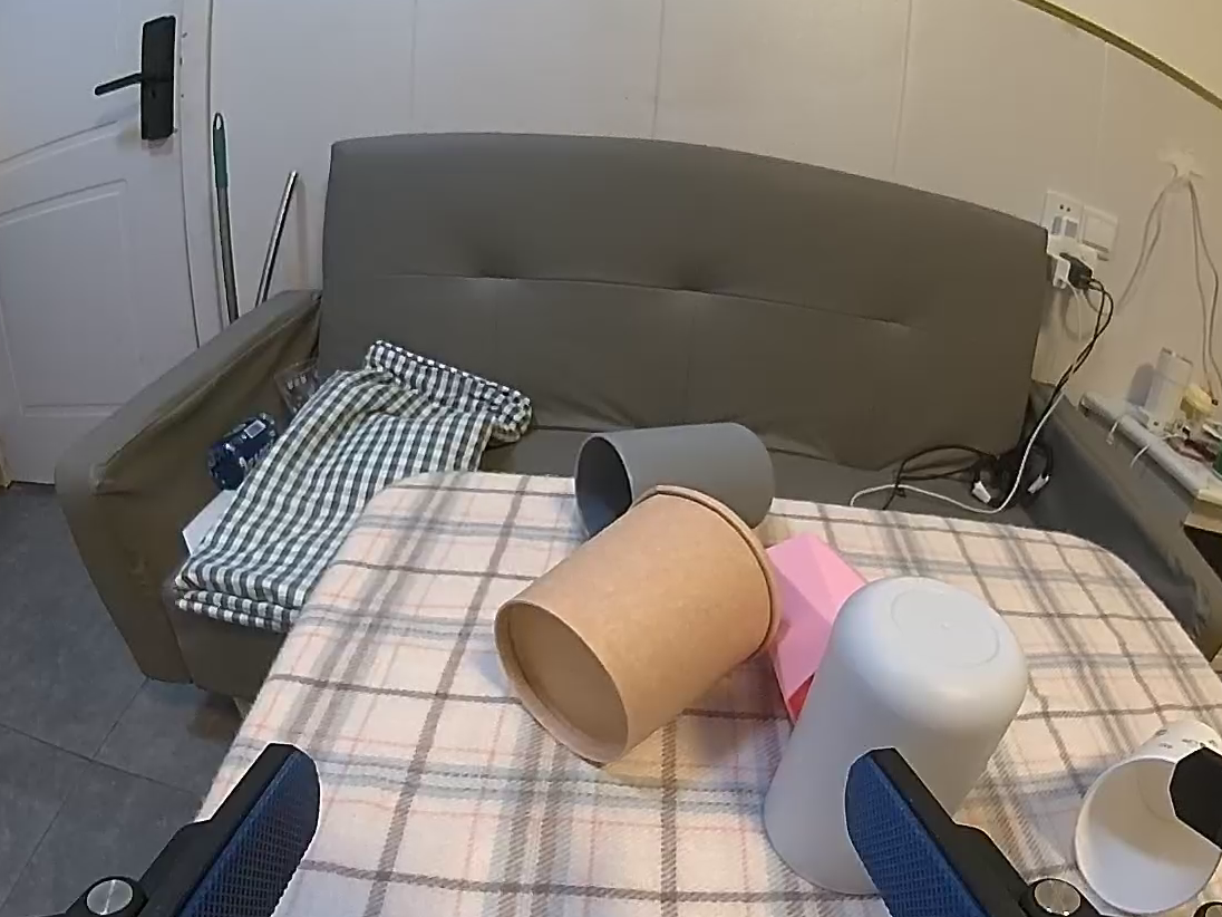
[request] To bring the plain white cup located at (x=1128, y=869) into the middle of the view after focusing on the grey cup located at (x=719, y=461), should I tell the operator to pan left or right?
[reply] right
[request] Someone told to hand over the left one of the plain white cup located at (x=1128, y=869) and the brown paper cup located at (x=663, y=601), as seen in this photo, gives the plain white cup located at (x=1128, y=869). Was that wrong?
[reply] yes
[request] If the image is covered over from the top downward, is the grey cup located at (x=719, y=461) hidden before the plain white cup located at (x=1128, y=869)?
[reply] yes
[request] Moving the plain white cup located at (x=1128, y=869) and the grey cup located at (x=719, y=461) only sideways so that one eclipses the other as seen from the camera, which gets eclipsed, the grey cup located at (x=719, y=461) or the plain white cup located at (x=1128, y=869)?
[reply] the grey cup
